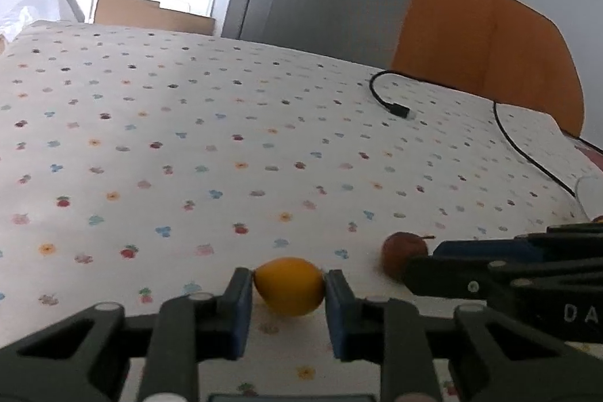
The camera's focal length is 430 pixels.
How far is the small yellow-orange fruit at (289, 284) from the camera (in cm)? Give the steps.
Actual size: about 2.3 cm
Endpoints: (284, 257), (295, 317)
Size in the image = sqrt((295 - 284)^2 + (317 - 257)^2) = 61 px
Depth = focal length * actual size / size in the image = 430 * 2.3 / 61 = 16.2 cm
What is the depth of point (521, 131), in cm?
47.6
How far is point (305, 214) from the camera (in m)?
0.235
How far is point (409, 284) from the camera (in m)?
0.179
